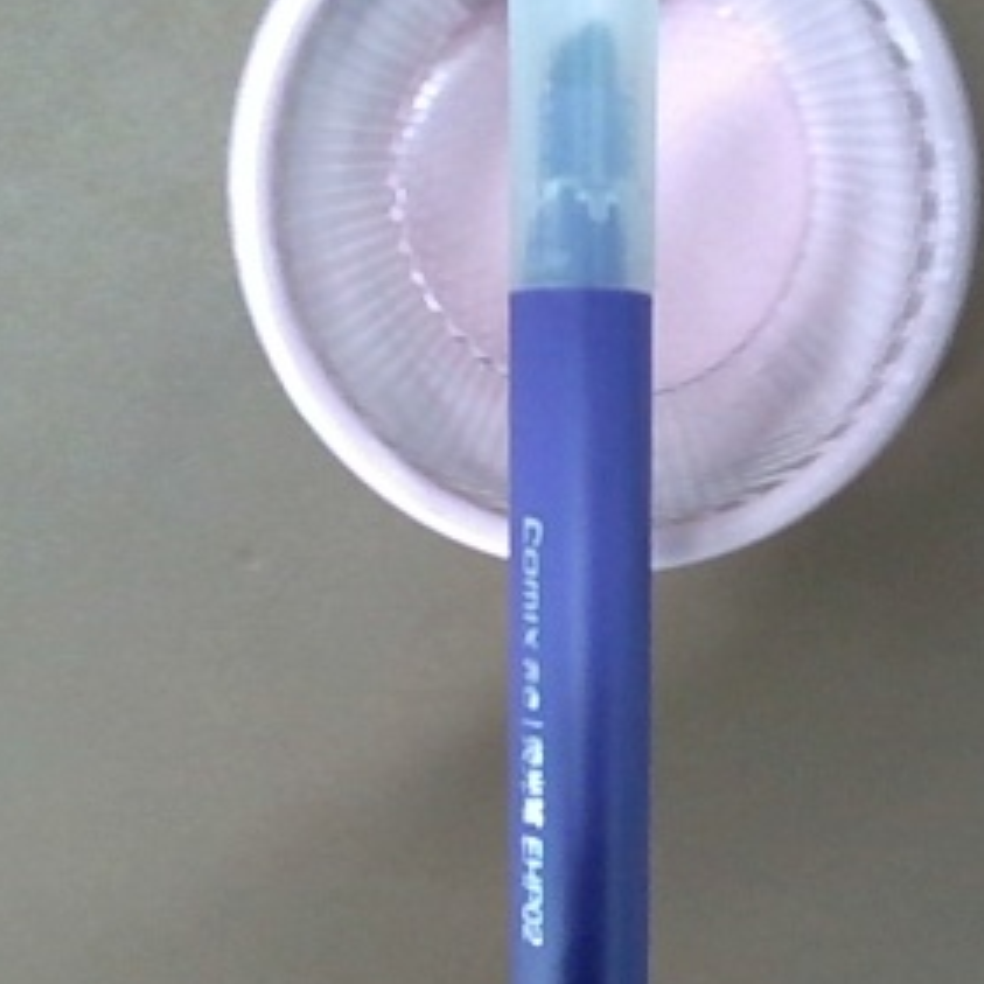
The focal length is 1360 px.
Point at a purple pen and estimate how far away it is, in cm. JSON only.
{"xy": [576, 758], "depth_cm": 14.1}
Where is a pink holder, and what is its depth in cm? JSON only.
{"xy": [880, 390], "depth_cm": 17.6}
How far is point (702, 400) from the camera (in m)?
0.247
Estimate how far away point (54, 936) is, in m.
0.304
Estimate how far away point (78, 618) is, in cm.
28.0
